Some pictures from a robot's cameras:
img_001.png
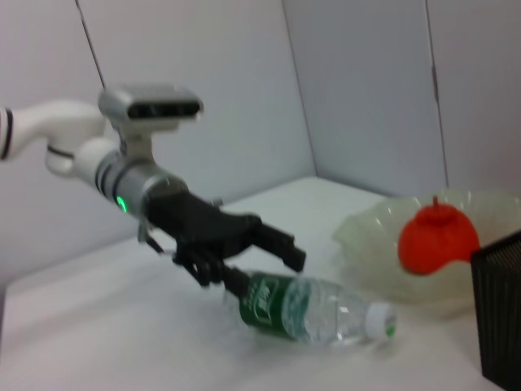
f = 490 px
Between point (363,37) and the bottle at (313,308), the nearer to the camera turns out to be the bottle at (313,308).
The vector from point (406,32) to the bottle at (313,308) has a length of 16 inches.
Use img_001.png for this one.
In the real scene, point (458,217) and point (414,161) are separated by 8 inches, point to point.
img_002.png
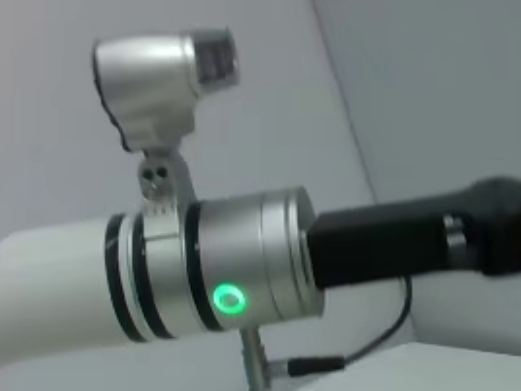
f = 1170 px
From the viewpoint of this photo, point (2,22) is 36 inches away.
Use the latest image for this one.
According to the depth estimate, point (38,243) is 20 inches from the camera.
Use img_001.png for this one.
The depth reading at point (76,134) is 21 inches.
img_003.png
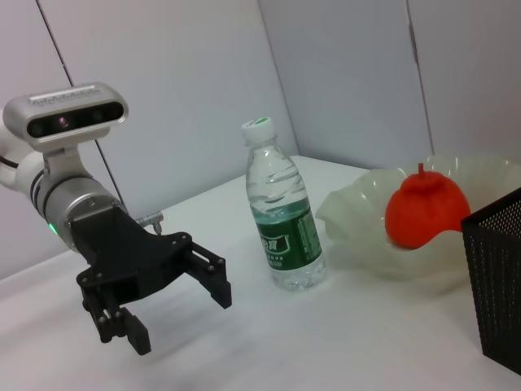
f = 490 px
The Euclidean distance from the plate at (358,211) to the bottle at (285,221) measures 5 inches.
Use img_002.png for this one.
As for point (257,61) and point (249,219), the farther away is point (257,61).
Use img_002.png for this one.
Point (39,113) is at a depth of 36 inches.
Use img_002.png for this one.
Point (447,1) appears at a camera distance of 32 inches.
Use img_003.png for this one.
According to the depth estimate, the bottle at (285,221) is 19 inches from the camera.
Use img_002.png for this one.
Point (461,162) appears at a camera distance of 35 inches.
